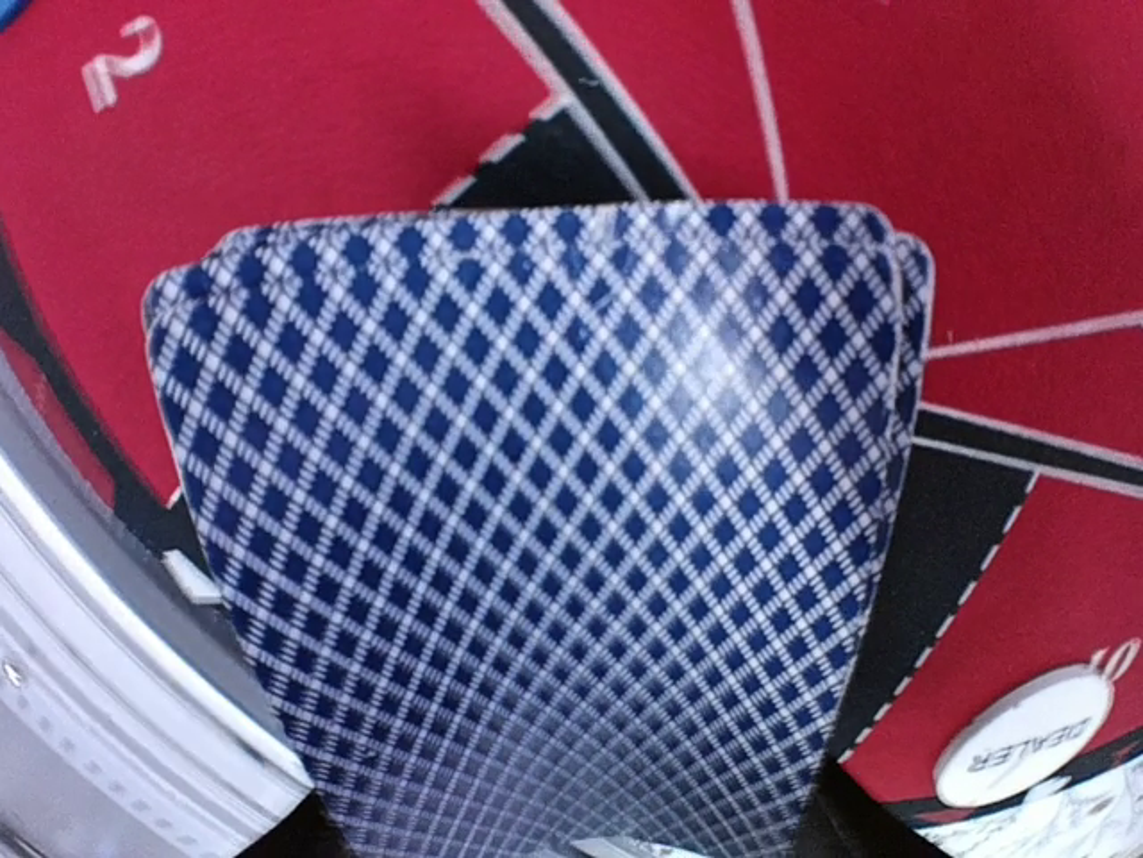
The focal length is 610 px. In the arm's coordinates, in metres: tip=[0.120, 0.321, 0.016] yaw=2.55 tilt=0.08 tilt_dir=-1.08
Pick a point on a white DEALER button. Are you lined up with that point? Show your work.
White DEALER button: pixel (1029, 733)
Where the gripper would land: (582, 736)
Gap right in the image ~ 0.100 m
Gap up in the image ~ -0.020 m
Image right, in the arm's axes = (cos(yaw), sin(yaw)) = (cos(2.55), sin(2.55)) = (-0.830, 0.558)
Image up, in the arm's axes = (-sin(yaw), cos(yaw)) = (-0.558, -0.830)
Move = gap right * image right + gap up * image up = 0.100 * (-0.830, 0.558) + (-0.020) * (-0.558, -0.830) = (-0.072, 0.072) m
Goal = tip + move = (0.120, 0.321) + (-0.072, 0.072) = (0.048, 0.393) m
Distance to move = sqrt((-0.072)**2 + 0.072**2) = 0.102 m
Lined up (within 0.02 m)? 0.102 >= 0.02, so no
